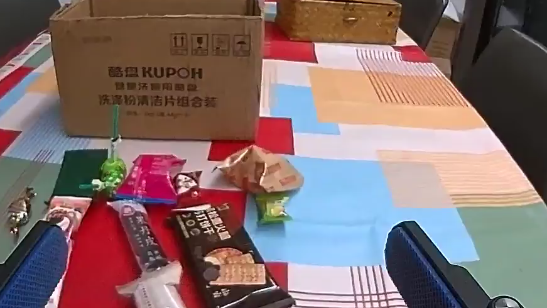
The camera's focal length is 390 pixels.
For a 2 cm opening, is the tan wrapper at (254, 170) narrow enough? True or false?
False.
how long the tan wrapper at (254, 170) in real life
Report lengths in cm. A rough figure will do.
Approximately 8 cm.
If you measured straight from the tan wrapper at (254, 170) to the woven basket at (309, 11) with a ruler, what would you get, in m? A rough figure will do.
Approximately 0.49 m.
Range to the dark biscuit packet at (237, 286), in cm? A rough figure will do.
Approximately 26 cm.
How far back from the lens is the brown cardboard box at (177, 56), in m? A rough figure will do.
Approximately 0.40 m.
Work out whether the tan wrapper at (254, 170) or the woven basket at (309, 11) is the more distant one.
The woven basket.
